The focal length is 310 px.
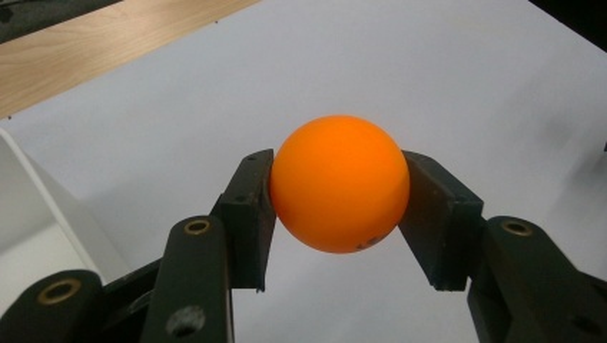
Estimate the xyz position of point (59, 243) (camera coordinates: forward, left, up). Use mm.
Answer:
(215, 171, -50)

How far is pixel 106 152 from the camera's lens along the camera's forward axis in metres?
0.256

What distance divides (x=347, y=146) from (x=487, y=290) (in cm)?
4.9

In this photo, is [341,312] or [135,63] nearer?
[341,312]

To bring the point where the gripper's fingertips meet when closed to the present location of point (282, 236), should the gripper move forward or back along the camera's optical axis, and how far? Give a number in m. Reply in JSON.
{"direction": "forward", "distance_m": 0.135}

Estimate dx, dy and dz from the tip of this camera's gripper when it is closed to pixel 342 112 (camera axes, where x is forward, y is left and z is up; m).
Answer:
(0.196, -0.029, 0.061)

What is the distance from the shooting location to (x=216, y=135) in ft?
0.906

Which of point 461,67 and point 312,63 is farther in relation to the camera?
point 461,67

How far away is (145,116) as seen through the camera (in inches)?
10.78

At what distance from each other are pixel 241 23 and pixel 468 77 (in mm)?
265

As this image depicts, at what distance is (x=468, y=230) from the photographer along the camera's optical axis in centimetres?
7.5

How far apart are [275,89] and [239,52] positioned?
0.192 feet

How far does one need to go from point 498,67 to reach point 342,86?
20.6cm

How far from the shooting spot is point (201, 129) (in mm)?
277

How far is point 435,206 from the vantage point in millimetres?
80

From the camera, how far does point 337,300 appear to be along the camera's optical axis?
232 millimetres

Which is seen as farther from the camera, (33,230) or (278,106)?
(278,106)

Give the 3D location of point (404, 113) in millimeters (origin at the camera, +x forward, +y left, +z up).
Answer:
(320, -104, 60)

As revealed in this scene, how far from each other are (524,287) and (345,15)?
37.7cm

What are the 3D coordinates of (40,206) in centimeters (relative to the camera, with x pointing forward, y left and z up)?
(20.5, 17.5, -2.3)

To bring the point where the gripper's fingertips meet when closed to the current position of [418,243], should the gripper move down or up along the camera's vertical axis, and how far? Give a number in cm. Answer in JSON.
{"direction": "down", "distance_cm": 1.9}

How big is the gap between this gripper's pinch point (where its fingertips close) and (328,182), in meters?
0.028

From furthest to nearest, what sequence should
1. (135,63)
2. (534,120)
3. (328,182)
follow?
(534,120), (135,63), (328,182)

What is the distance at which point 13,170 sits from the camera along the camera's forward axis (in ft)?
0.582

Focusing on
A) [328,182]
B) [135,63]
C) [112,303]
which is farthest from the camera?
[135,63]

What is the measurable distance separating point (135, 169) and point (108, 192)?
0.026 meters

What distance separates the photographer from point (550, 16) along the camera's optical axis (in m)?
0.434
